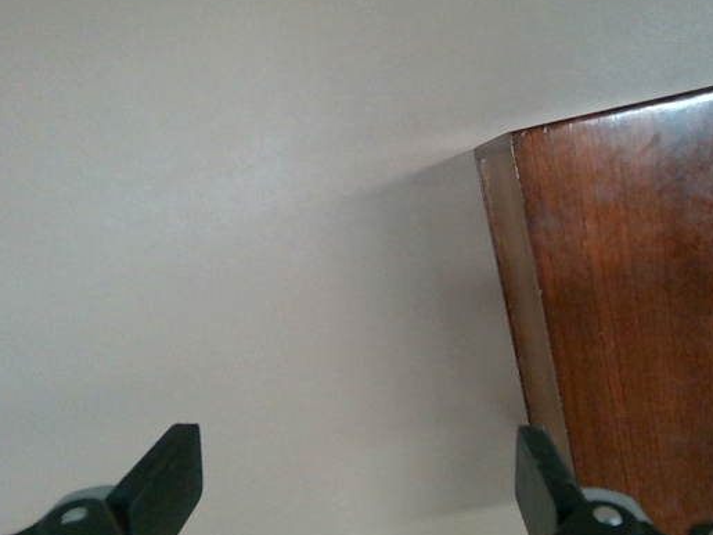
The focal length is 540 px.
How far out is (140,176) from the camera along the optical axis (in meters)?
0.606

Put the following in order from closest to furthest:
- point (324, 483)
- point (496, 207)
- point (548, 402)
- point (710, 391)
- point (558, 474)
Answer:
point (558, 474) < point (710, 391) < point (548, 402) < point (496, 207) < point (324, 483)

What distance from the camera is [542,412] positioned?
490mm

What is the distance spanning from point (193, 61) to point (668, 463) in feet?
1.899

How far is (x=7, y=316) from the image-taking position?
0.648m

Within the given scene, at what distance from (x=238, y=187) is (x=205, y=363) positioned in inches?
8.12

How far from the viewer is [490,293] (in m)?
0.586

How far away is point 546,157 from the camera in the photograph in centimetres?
35.7

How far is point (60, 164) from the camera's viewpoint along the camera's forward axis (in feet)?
2.010

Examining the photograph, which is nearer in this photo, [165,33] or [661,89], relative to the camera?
[661,89]

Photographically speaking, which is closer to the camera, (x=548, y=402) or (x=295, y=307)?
(x=548, y=402)

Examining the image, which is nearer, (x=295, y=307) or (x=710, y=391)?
(x=710, y=391)

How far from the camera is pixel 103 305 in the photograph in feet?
2.081

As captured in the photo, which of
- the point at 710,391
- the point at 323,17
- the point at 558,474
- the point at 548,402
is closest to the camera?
the point at 558,474

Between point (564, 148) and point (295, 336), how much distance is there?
37.1cm

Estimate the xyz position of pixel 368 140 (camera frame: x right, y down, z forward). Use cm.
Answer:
(1.4, -13.6, 57.4)

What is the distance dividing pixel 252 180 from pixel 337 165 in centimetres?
9.5

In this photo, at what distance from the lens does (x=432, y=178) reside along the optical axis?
0.573 metres

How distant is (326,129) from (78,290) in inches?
13.37

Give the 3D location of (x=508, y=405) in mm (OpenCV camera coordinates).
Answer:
(174, 157, 605)

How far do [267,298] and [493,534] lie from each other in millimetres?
384

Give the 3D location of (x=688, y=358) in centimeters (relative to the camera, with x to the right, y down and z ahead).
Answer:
(23.6, 6.5, 36.7)

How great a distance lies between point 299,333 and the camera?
61.6 centimetres
